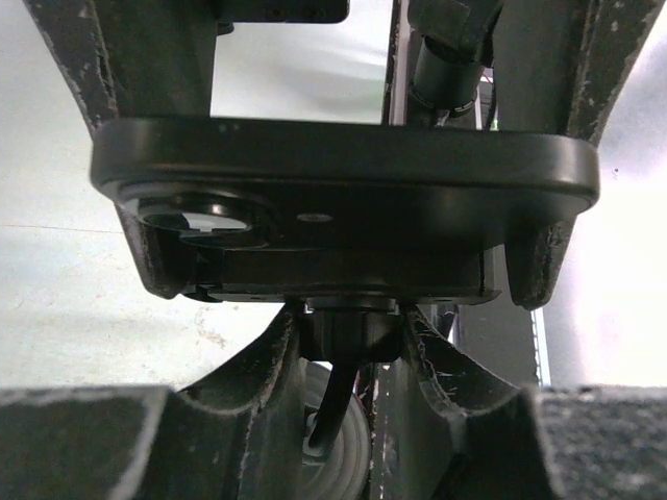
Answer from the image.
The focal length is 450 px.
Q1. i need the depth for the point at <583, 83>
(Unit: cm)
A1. It's about 7.4 centimetres away.

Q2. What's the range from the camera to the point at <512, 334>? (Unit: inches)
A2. Close to 13.0 inches.

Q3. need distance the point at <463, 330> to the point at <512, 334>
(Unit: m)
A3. I get 0.038 metres.

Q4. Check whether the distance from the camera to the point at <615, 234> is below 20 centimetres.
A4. nope

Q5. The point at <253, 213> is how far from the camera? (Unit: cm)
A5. 6.8 centimetres.

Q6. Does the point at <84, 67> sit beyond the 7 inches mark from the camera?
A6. nope

